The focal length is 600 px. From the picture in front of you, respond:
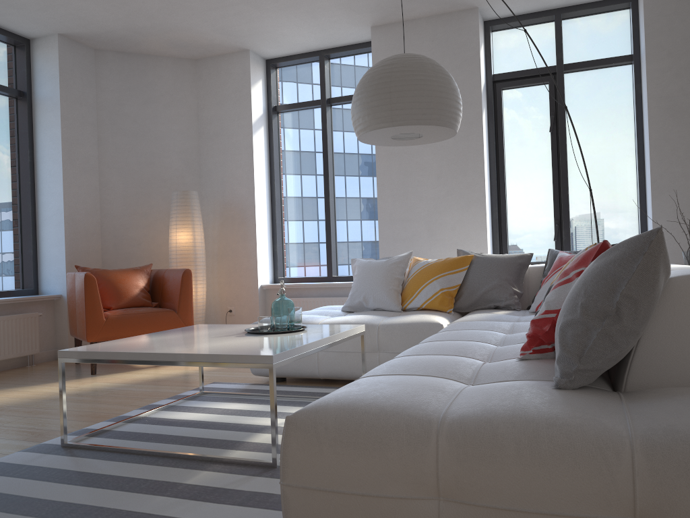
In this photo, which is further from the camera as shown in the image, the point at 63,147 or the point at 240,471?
the point at 63,147

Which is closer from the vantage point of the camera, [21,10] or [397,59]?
[397,59]

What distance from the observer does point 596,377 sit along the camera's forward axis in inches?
63.8

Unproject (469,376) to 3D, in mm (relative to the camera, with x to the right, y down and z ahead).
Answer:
(400, 378, 1922)

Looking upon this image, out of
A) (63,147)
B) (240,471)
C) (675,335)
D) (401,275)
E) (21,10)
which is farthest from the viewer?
(63,147)

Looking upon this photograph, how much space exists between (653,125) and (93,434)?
4.56 m

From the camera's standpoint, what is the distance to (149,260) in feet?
20.0

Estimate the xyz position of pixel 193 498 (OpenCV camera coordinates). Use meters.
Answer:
(-0.51, 0.81, 2.02)

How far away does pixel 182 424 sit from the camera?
118 inches

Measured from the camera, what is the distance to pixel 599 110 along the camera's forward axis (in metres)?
5.35

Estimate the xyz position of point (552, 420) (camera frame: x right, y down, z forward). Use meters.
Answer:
(0.47, 0.36, 1.35)

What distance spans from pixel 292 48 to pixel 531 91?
2409 mm

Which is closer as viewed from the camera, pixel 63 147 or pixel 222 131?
pixel 63 147

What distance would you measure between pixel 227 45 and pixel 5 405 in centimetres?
391

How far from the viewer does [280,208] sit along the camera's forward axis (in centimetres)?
648

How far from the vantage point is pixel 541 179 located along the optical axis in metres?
5.53

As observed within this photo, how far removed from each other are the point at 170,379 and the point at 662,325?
3.47 m

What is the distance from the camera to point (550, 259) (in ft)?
13.5

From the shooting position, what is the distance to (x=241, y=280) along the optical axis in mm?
6139

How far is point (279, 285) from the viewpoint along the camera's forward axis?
19.8ft

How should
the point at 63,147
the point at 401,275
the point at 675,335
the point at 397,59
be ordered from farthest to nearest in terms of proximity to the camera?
the point at 63,147, the point at 401,275, the point at 397,59, the point at 675,335

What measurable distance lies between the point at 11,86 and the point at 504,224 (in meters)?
4.77

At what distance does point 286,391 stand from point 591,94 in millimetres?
3842
